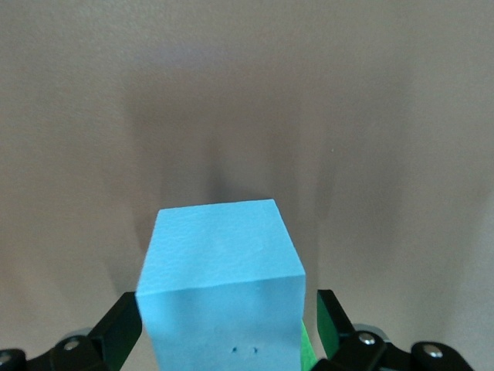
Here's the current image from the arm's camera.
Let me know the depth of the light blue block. 99 mm.
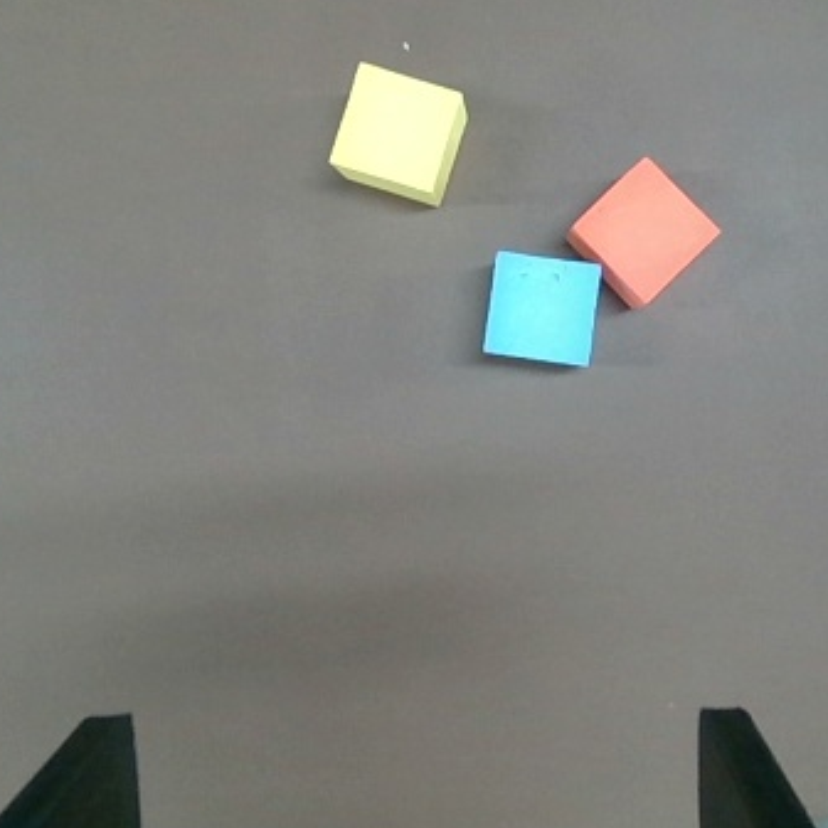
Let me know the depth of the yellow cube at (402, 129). 545 mm.
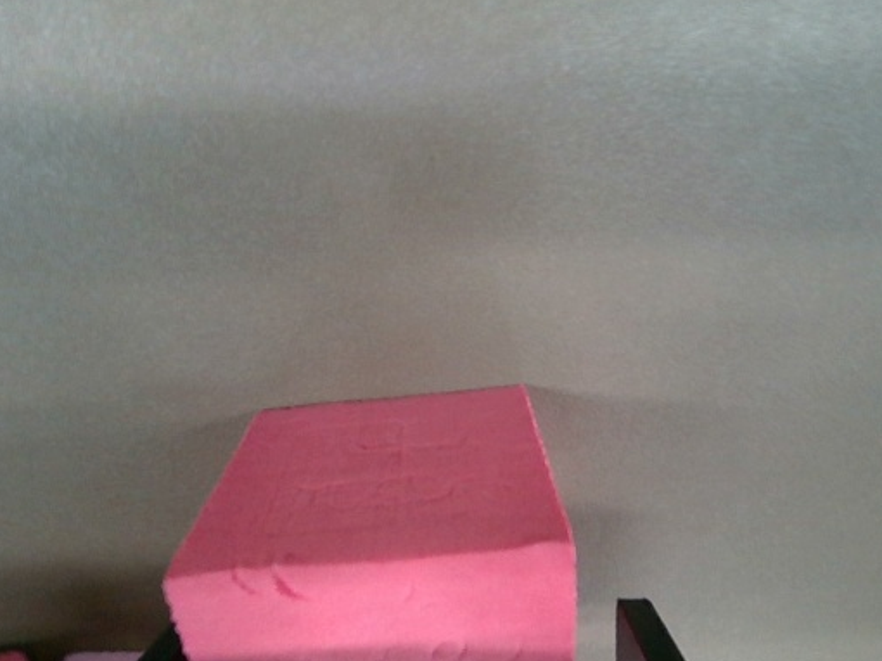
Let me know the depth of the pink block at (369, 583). 98 mm.
